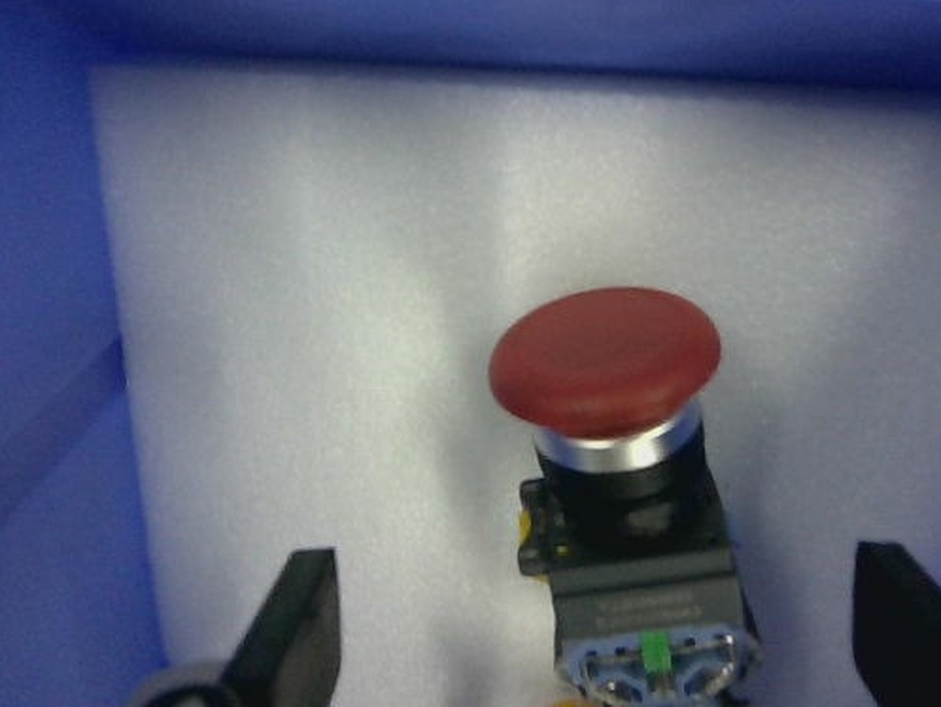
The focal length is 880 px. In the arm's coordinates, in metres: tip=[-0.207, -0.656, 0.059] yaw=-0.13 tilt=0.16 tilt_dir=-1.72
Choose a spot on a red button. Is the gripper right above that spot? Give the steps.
Red button: at (601, 365)
Where the gripper would land: (591, 569)
Error right in the image ≈ 0.002 m
Error up in the image ≈ 0.041 m
Image right, in the arm's axes = (cos(yaw), sin(yaw)) = (cos(-0.13), sin(-0.13)) = (0.992, -0.130)
Image up, in the arm's axes = (-sin(yaw), cos(yaw)) = (0.130, 0.992)
Move = error right * image right + error up * image up = 0.002 * (0.992, -0.130) + 0.041 * (0.130, 0.992) = (0.007, 0.040) m
Target = tip + move = (-0.207, -0.656) + (0.007, 0.040) = (-0.200, -0.616) m
Length of the move = sqrt(0.007^2 + 0.040^2) = 0.041 m
Lined up (within 0.02 m)? 0.041 >= 0.02, so no
